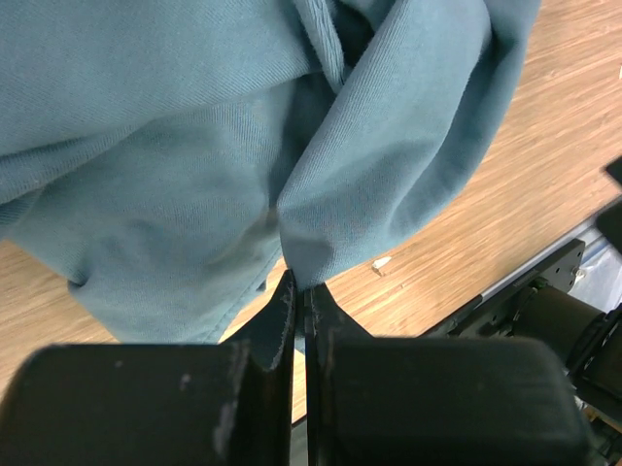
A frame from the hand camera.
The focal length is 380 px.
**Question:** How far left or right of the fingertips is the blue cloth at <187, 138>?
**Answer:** 0.036m left

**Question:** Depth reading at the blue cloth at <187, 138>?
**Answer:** 0.122m

